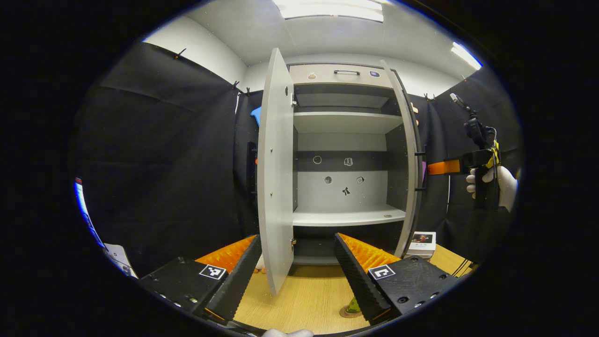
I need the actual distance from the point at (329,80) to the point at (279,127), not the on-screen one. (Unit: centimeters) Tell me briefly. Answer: ~36.2 cm
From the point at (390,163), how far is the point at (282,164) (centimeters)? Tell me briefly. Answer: Looks like 57.6 cm.
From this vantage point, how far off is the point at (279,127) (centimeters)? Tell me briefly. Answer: Somewhere near 33.9 cm.
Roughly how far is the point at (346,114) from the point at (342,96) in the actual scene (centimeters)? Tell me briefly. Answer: Straight line: 18.4 cm.
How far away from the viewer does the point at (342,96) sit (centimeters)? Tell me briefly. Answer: I'd estimate 59.8 cm.
